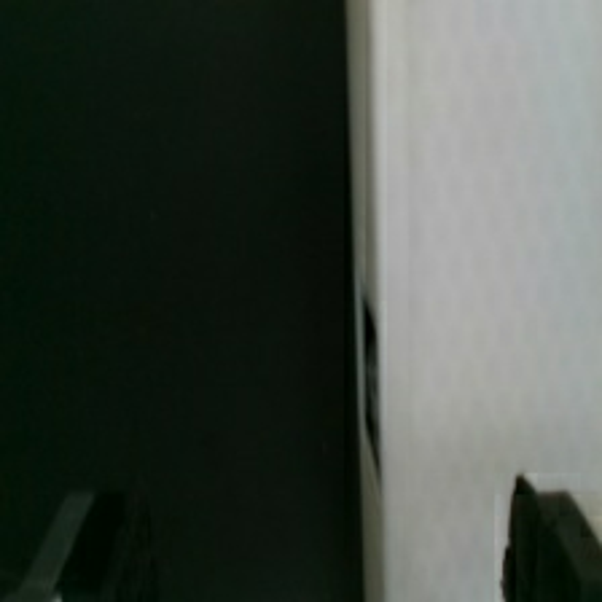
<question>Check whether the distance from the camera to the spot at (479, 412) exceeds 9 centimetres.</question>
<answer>yep</answer>
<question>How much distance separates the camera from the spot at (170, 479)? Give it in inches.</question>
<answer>4.8 inches</answer>
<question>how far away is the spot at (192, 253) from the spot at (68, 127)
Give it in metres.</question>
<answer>0.035 metres</answer>
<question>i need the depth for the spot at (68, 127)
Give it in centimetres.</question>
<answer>10.7 centimetres</answer>
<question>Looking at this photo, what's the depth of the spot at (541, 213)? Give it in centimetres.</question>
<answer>11.2 centimetres</answer>
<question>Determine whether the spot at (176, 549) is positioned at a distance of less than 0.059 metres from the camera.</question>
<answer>nope</answer>
